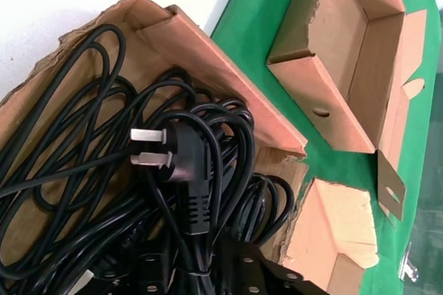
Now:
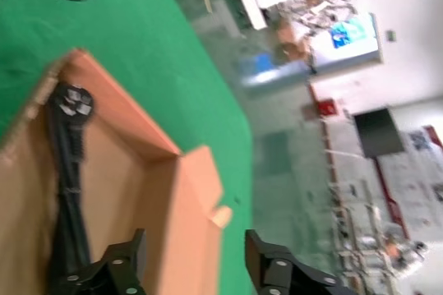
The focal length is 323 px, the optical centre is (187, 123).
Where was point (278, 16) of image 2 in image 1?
out of view
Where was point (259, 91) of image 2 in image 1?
hidden
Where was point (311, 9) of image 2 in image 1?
out of view
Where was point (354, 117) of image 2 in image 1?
out of view
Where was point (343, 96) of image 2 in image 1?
out of view
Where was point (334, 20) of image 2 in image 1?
out of view
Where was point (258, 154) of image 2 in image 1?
hidden
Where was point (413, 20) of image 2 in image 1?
out of view
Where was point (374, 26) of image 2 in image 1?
out of view
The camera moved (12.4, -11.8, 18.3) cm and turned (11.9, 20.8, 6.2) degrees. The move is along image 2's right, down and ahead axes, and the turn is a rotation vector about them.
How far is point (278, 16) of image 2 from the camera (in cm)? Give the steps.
In image 1: out of view, so can't triangulate
Depth ≈ 491.9 cm
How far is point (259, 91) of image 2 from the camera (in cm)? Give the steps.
In image 1: hidden, so can't triangulate
Depth ≈ 387.9 cm
